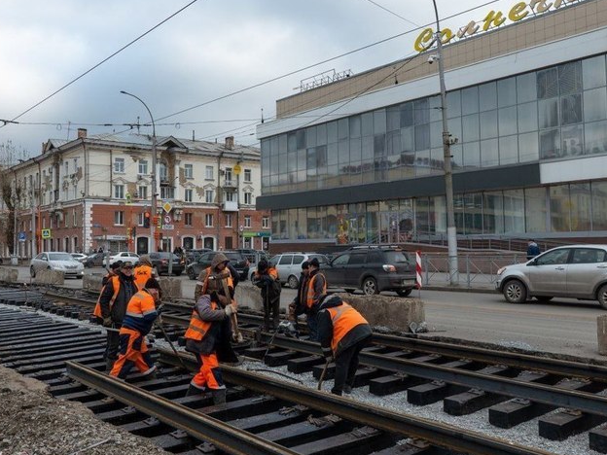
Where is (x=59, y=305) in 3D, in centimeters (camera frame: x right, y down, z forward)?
(-659, 212, 1704)

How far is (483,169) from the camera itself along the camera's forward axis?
108 feet

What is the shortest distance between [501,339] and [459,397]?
14.9 feet

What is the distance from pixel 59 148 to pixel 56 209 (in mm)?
7140

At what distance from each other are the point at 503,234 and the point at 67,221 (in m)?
52.7

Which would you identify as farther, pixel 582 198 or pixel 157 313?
pixel 582 198

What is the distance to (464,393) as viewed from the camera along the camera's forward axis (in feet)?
22.7

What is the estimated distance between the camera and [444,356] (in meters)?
9.01

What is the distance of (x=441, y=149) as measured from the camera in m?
35.2

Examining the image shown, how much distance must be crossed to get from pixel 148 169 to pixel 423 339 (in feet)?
210

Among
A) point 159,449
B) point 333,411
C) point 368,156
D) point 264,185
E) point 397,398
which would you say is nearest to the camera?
point 159,449

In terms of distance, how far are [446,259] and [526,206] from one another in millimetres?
9623

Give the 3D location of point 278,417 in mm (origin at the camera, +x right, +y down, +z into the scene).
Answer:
(-242, 1860, 6126)

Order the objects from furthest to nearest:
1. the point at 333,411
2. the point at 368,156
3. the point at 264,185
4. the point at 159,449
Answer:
the point at 264,185
the point at 368,156
the point at 333,411
the point at 159,449

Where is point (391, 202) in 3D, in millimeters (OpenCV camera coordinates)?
(5458, -1539, 38466)

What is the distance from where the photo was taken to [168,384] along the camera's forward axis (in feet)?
25.7

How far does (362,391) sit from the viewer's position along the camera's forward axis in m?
7.66

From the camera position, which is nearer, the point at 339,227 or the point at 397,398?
the point at 397,398

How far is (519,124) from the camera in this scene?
104 feet

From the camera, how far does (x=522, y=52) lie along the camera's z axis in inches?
1236

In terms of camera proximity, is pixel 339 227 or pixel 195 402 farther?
pixel 339 227

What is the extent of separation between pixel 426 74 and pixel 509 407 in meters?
32.4

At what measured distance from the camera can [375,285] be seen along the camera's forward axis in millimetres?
20495
